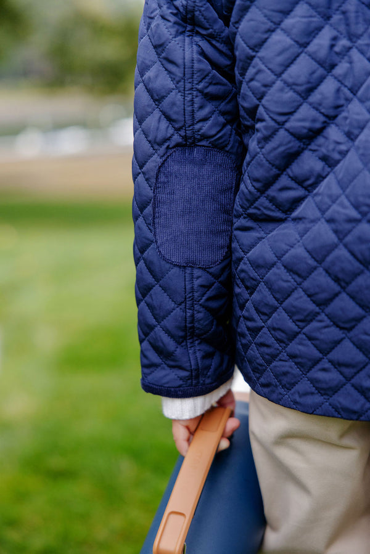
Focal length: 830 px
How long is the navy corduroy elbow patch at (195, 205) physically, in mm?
Judging from the image, the navy corduroy elbow patch at (195, 205) is about 120 mm long.
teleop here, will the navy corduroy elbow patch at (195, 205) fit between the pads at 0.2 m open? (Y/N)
Y
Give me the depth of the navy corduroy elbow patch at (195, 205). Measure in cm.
The camera sees the navy corduroy elbow patch at (195, 205) at a depth of 83 cm.
